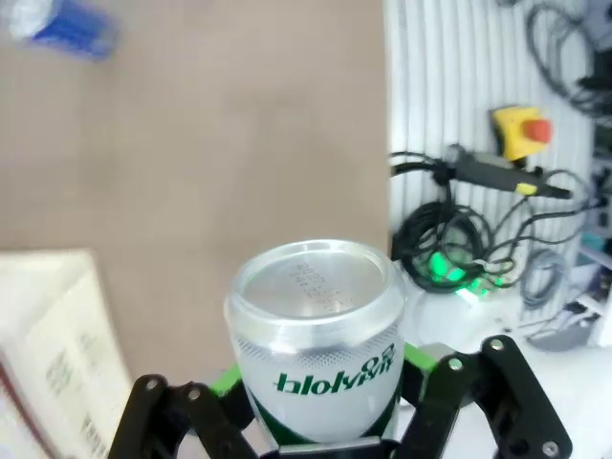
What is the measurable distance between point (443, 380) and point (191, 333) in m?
0.35

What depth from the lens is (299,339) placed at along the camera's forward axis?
84 millimetres

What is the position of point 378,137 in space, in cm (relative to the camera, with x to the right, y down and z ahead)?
(7.3, -10.1, 34.4)

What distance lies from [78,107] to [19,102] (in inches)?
3.63

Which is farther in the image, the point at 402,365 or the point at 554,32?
the point at 554,32

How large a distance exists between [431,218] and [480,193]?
101 mm

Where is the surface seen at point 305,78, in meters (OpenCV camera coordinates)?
(-0.002, -0.154, 0.318)

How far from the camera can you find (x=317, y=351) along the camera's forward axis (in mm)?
83

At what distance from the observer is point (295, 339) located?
84 mm

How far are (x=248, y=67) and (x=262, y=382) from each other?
0.989ft

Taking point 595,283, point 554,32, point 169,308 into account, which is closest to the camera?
point 169,308

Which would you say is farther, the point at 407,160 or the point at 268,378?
the point at 407,160

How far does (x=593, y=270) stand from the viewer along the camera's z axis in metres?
0.89

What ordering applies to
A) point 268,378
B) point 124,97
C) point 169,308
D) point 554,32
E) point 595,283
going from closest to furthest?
1. point 268,378
2. point 124,97
3. point 169,308
4. point 554,32
5. point 595,283

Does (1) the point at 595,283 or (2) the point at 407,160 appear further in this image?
(1) the point at 595,283

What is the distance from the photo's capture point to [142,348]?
0.39 meters

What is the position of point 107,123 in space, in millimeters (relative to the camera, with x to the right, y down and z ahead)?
(-207, -115, 306)

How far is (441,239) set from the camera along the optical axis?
1.590 feet

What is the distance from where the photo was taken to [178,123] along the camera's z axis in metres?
0.32

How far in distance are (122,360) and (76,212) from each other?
0.647 ft

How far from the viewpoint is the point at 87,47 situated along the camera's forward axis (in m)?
0.24

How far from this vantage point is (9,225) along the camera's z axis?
0.32m

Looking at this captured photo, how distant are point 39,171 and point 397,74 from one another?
0.49 m
